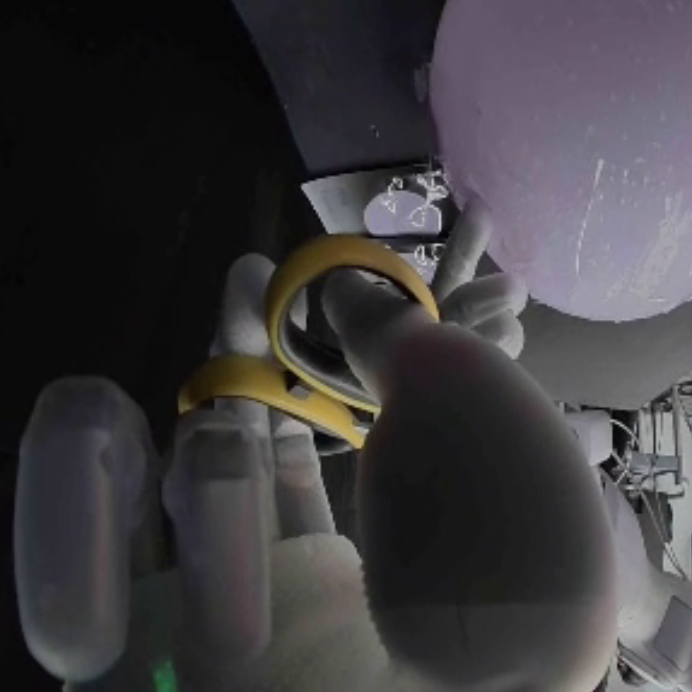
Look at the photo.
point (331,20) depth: 0.185 metres
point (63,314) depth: 0.327 metres
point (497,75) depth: 0.100 metres
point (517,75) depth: 0.094 metres
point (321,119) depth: 0.255 metres
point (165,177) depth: 0.472 metres
